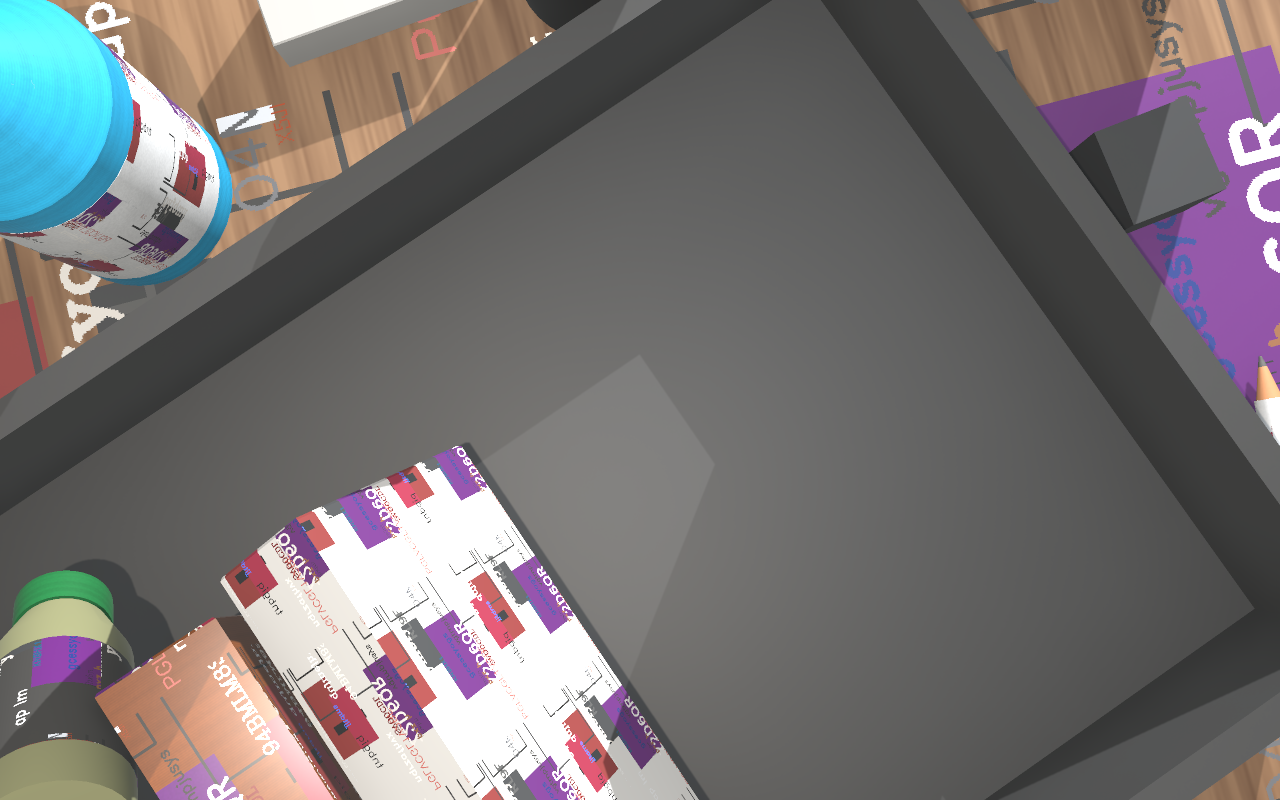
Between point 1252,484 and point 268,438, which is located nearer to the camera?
point 1252,484

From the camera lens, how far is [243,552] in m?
0.459

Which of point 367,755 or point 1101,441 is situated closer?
point 367,755

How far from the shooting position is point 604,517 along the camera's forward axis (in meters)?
0.460

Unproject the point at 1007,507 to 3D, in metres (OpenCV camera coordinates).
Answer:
(0.131, 0.038, 0.460)

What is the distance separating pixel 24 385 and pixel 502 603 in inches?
6.31

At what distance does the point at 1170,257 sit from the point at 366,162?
28.8 cm

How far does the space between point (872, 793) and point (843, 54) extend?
26.6cm

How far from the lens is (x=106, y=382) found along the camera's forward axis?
403 mm

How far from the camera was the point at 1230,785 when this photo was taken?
45.6cm

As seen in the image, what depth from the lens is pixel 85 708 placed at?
0.362 metres

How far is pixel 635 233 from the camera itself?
46.8 cm

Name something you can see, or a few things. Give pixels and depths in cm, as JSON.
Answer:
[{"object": "bottle", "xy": [61, 693], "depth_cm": 36.4}]

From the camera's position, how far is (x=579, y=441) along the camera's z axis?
462 millimetres

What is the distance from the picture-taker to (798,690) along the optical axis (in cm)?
45.5

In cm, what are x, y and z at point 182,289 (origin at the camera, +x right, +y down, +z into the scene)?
(-14.0, -3.4, 39.4)

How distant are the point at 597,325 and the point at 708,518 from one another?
8.0cm

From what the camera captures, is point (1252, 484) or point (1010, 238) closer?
point (1252, 484)
